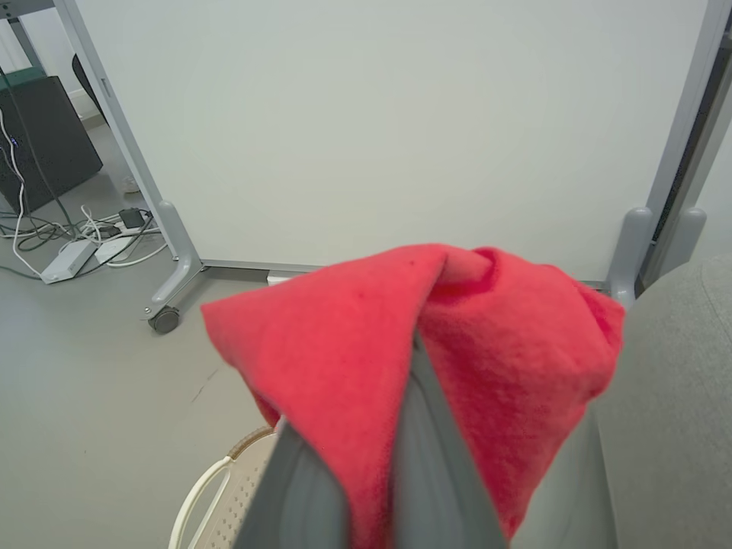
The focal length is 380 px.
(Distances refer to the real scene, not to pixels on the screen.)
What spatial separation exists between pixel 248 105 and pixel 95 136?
2.23m

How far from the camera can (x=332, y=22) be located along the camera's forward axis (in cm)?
55.3

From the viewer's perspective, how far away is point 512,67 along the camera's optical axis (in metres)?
0.53

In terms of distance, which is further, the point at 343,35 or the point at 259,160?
the point at 259,160

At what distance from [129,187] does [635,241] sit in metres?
1.87

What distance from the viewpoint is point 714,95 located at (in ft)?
1.59

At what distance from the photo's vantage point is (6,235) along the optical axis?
140.3 cm

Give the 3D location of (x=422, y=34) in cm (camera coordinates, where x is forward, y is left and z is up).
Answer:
(53.3, -8.2, 35.0)

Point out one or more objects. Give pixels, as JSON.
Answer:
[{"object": "clothing", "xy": [361, 335]}]

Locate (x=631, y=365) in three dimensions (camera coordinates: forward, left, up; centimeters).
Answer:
(37.2, -27.4, -9.4)

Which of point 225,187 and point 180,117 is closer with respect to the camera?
point 180,117

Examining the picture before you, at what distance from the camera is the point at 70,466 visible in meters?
0.63

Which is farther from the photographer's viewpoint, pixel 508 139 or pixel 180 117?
pixel 180 117

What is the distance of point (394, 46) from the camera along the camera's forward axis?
55.2 cm

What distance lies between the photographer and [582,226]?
0.65 metres

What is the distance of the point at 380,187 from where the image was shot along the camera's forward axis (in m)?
0.70

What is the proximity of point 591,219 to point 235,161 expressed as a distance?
680 millimetres

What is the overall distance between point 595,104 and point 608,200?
0.546ft
